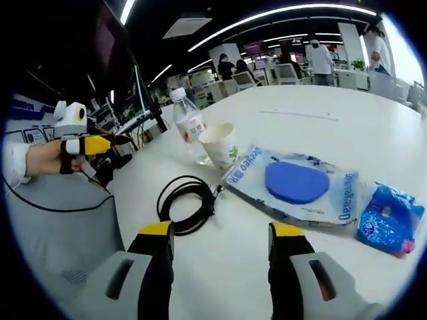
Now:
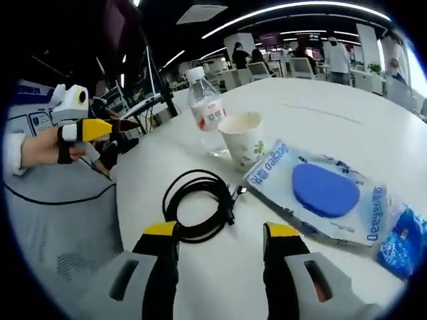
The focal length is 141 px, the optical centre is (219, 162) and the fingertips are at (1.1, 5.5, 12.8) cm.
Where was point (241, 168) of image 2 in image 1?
[220, 171]
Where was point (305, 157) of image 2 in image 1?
[277, 157]
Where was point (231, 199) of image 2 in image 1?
[212, 196]
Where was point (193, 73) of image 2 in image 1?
[175, 94]
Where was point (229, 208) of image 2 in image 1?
[211, 203]
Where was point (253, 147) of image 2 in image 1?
[228, 152]
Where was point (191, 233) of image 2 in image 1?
[178, 227]
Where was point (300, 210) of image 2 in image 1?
[272, 200]
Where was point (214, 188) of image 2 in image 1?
[199, 189]
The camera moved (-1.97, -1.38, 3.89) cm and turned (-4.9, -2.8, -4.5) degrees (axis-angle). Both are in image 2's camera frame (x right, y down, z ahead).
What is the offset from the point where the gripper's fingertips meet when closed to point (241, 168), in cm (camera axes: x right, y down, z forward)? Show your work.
In image 1: (220, 171)
Lens distortion: small
With the camera's turn undone = (220, 171) rotated by (4.9, 2.8, 4.5) degrees = (227, 159)
Disparity in x = 227 - 241 = -14 px
Pixels from centre = 227 - 219 = 8 px
Depth = (focal length * move right - pixels from centre * move ahead) / disparity = (141 * (-1.97) - 8 * 3.89) / (-14) = (-277.77 - 31.12) / (-14) = -308.89 / (-14) = 22.1 cm
Right of the camera = (x - centre x) * depth / focal length = (241 - 219) * 22.1 / 141 = 3.4 cm
Down from the camera = (y - centre y) * depth / focal length = (168 - 162) * 22.1 / 141 = 0.9 cm
Offset = (right, down, depth) - fingertips = (3.4, 0.9, 22.1) - (1.1, 5.5, 12.8) = (2.3, -4.6, 9.3) cm
Would the fingertips close on that exact spot? no
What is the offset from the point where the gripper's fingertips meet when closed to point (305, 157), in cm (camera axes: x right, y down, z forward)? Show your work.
In image 1: (277, 157)
Lens distortion: too large to triangulate
Depth by eye ≈ 20.0 cm
Right of the camera ≈ 14.0 cm
Down from the camera ≈ -0.7 cm
Offset = (right, down, depth) - fingertips = (14.0, -0.7, 20.0) - (1.1, 5.5, 12.8) = (12.9, -6.2, 7.2) cm
Would the fingertips close on that exact spot? no
